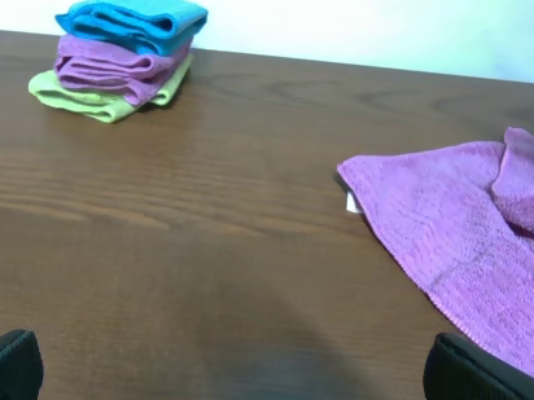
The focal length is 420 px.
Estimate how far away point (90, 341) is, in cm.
24.9
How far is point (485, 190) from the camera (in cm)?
38.1
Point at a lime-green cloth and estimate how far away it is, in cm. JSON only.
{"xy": [104, 106], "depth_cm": 42.0}
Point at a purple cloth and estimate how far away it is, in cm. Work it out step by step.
Location: (95, 66)
Endpoints: (54, 67), (171, 74)
Apparent size = sqrt((171 - 54)^2 + (74 - 67)^2) = 117 px
Physical size ≈ 11.7 cm
Distance = focal length * physical size / apparent size = 420 * 11.7 / 117 = 42.0 cm
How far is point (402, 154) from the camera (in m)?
0.408
